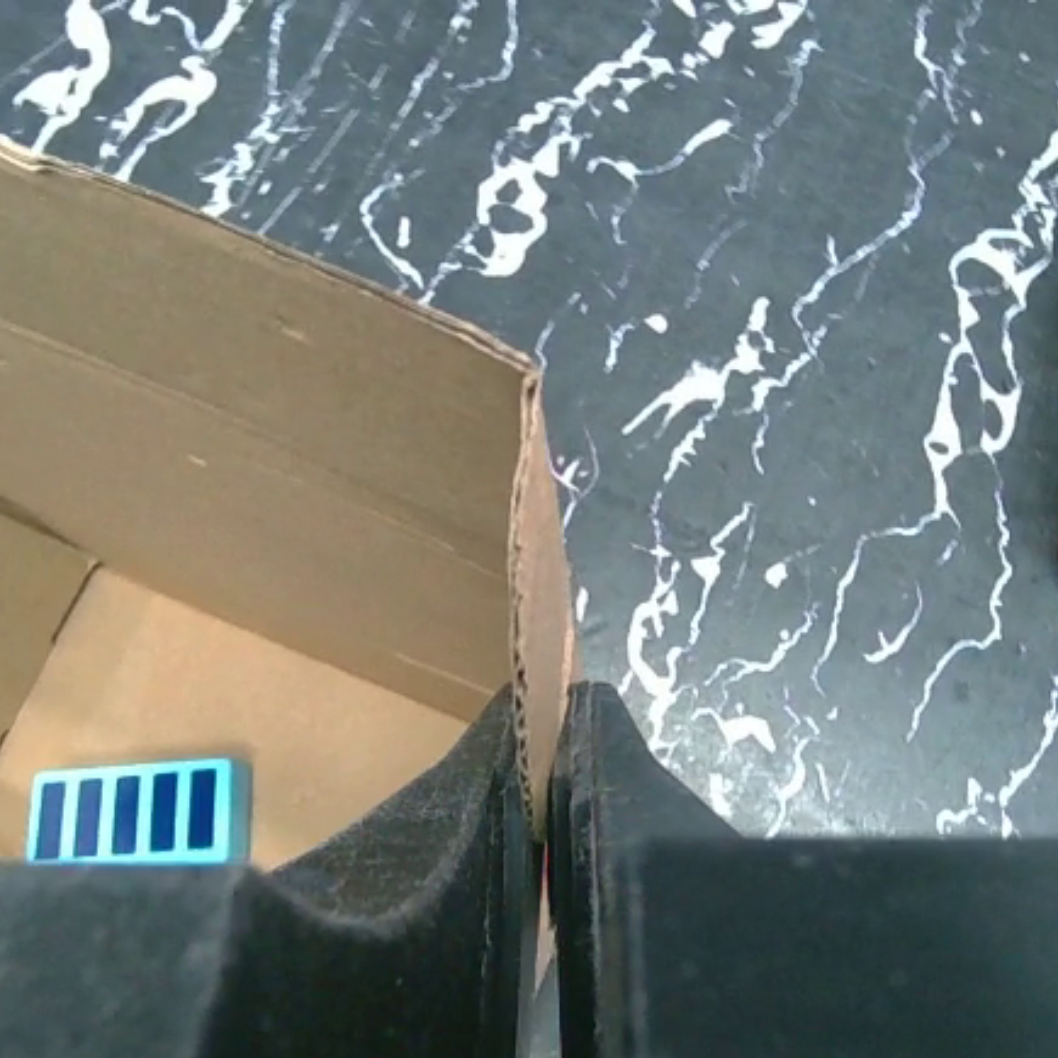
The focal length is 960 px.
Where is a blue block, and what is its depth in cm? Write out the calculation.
Position in the image: (152, 813)
Edge pixels: (30, 812), (249, 812)
Apparent span = 249 - 30 = 219 px
True span ~ 5.6 cm
Distance = focal length * true span / apparent span = 960 * 5.6 / 219 = 24.5 cm
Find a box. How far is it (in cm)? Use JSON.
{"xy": [239, 492], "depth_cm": 18.4}
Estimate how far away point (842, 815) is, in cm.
27.5
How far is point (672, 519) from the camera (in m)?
0.295
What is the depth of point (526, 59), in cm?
33.2
